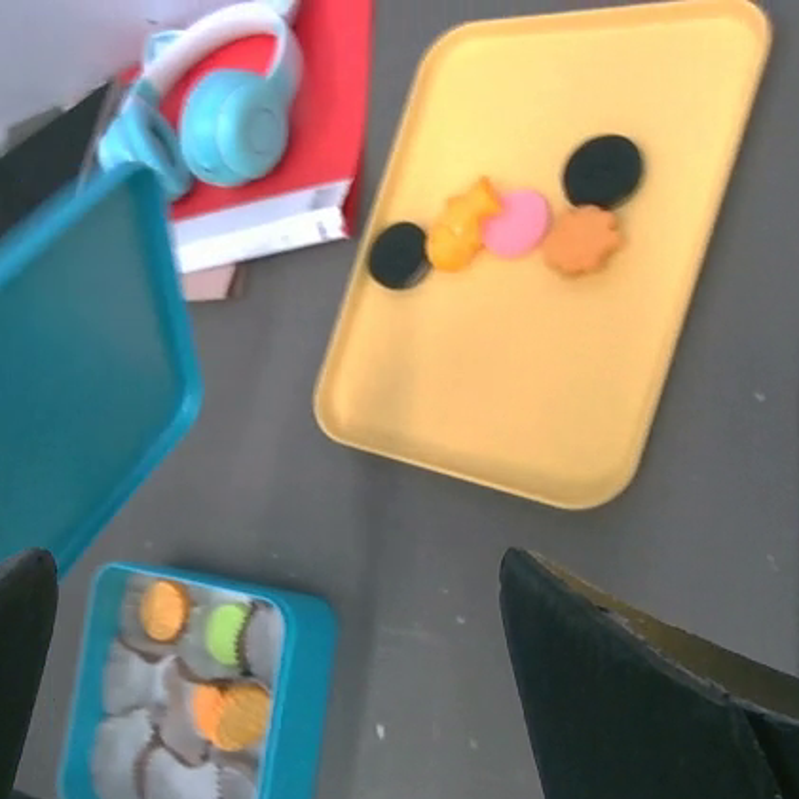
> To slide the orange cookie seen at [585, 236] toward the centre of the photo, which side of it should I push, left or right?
right
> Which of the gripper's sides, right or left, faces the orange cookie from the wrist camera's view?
right
